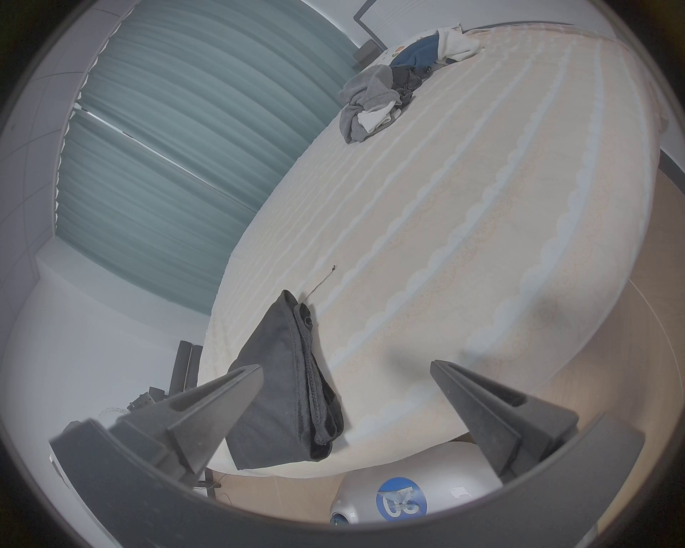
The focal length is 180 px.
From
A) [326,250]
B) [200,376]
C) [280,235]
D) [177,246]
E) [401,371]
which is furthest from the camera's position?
[177,246]

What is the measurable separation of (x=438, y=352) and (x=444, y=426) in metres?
0.06

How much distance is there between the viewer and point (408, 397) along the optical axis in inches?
4.88

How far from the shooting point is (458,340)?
11.7 cm

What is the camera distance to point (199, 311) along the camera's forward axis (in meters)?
2.06

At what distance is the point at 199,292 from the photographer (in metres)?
1.90

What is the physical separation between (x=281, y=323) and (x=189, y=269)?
2159mm

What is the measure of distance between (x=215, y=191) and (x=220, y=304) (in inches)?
44.64

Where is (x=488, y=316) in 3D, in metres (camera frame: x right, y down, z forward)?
(0.104, 0.030, 0.108)

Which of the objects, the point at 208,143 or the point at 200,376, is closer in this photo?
the point at 200,376

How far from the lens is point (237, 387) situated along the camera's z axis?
2.64 inches

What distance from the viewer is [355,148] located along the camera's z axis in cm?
43.1

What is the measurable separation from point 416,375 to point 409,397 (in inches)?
0.75

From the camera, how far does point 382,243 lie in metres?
0.22

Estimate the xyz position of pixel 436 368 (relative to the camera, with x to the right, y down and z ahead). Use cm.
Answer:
(5.0, 5.0, 8.5)

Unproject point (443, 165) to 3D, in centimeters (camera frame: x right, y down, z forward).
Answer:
(12.7, -13.7, 19.5)

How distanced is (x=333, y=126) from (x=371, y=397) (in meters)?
1.22

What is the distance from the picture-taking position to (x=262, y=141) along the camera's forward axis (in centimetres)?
123.5

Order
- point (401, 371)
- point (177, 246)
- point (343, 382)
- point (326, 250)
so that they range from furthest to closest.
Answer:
point (177, 246) > point (326, 250) > point (343, 382) > point (401, 371)

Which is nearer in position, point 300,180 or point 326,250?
point 326,250

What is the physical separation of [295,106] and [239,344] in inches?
65.93

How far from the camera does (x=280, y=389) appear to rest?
197 mm

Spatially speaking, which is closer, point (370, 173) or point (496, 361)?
point (496, 361)
